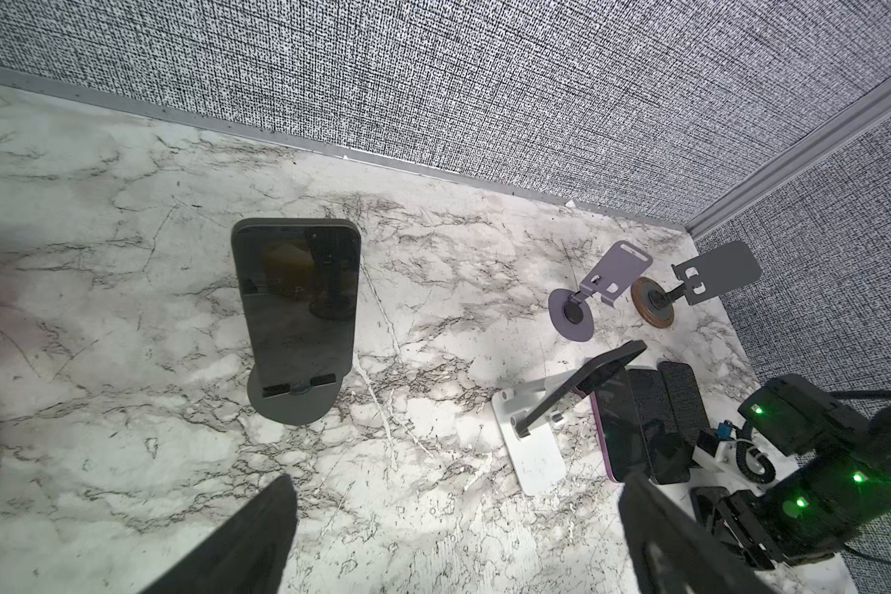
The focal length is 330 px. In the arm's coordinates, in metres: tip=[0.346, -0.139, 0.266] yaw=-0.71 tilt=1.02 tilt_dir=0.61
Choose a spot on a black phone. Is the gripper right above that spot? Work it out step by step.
Black phone: pixel (296, 256)
Spot straight below the gripper: (346, 500)
Gap right in the picture ≈ -0.067 m
Gap up in the picture ≈ 0.123 m
Picture right, in the arm's axes = (cos(yaw), sin(yaw)) = (cos(-0.71), sin(-0.71)) = (0.758, -0.652)
Picture up, in the arm's axes = (-sin(yaw), cos(yaw)) = (0.652, 0.758)
Move = gap right × picture right + gap up × picture up = -0.067 × (0.758, -0.652) + 0.123 × (0.652, 0.758) = (0.029, 0.137) m
Goal = tip + move = (0.346, -0.139) + (0.029, 0.137) = (0.375, -0.002) m
Length of the move = √(0.029² + 0.137²) = 0.140 m
Lined up (within 0.02 m)? 0.140 ≥ 0.02, so no
